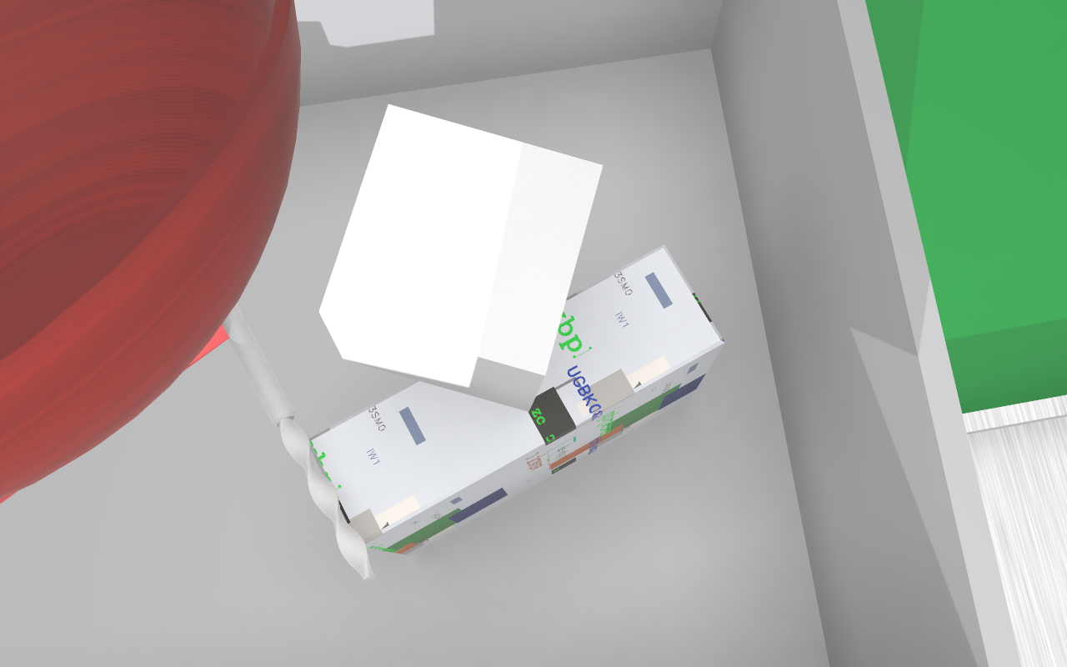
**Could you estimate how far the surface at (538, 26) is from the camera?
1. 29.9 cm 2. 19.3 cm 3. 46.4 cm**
1.

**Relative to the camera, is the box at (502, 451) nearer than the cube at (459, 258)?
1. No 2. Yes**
1.

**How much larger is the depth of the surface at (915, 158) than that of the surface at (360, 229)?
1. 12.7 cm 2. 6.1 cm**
1.

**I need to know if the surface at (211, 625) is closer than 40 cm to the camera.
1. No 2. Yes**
2.

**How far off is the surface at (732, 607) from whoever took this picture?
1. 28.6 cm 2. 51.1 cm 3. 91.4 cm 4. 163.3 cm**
1.

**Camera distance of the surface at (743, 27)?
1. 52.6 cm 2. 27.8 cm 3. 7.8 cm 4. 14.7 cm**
2.

